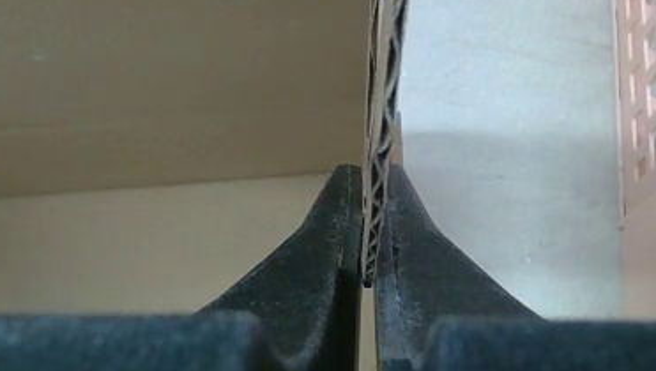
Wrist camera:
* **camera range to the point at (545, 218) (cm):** 33.3
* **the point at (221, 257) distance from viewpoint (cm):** 33.9
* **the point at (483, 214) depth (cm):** 33.6
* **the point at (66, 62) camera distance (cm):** 21.1
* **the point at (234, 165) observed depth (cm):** 31.4
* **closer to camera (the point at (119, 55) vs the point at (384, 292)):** point at (384, 292)
